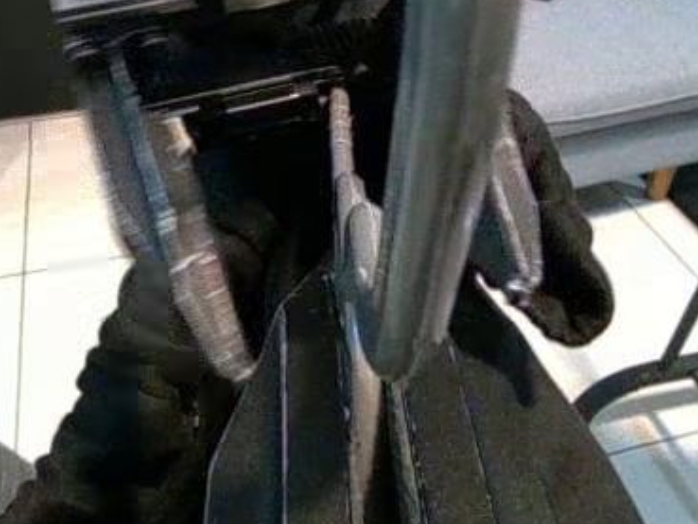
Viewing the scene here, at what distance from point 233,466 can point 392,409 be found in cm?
1.6

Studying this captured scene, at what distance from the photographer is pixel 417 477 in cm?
6.9

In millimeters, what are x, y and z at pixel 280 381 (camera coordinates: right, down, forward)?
(-7, 12, 78)

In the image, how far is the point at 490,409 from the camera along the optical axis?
0.075 m

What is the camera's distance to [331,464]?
6.9cm

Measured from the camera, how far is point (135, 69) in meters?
0.138

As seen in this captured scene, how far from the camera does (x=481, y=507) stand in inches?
2.63

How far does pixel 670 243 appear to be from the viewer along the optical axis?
110.6 centimetres

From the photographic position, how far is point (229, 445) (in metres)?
0.075

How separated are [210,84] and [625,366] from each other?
3.125 ft

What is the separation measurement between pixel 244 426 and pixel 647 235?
1.124 metres

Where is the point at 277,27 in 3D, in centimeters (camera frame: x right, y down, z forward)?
(-1.4, -4.6, 14.7)

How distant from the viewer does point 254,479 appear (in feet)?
0.233

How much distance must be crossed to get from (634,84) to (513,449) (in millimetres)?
938

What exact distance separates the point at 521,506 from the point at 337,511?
0.015m

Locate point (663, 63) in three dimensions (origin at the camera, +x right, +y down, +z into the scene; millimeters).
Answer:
(379, -242, 943)

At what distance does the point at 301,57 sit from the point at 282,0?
0.012m

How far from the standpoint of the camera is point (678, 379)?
96.9 cm
